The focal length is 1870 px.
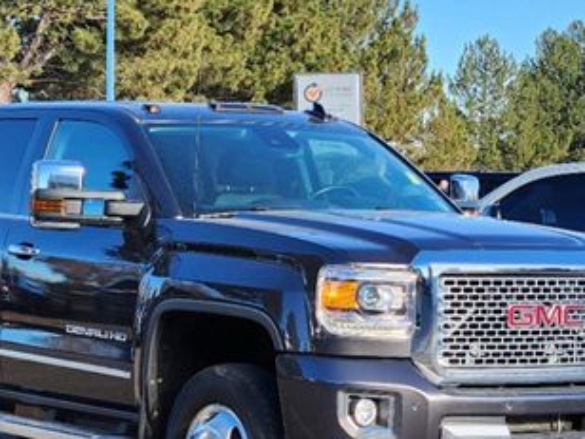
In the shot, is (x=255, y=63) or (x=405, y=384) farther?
(x=255, y=63)

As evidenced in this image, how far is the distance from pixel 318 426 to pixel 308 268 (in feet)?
2.05

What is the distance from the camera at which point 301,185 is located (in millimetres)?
8785

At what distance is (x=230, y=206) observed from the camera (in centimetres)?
839

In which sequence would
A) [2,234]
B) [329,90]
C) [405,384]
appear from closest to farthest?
[405,384] < [2,234] < [329,90]

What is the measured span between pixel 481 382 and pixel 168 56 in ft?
121

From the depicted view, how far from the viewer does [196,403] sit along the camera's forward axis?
7850mm

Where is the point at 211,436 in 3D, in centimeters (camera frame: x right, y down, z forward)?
(-34, 91, 780)

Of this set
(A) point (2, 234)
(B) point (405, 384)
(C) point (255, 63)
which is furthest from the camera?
(C) point (255, 63)

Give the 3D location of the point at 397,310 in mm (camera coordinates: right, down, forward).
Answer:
(417, 361, 7420)

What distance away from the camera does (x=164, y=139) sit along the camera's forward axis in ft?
28.4

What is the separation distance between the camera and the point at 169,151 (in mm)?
8592

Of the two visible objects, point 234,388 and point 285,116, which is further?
point 285,116

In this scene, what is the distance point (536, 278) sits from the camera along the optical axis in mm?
7750

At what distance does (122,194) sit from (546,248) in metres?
1.92

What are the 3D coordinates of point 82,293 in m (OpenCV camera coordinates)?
(-0.96, 0.34, 8.50)

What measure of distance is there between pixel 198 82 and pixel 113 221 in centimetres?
4040

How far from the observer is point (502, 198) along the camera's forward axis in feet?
49.1

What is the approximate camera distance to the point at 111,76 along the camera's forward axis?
3827 centimetres

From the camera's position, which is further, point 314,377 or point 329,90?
point 329,90

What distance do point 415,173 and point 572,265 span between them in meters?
1.76

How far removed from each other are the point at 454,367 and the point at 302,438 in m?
0.67

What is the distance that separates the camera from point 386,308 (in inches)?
292
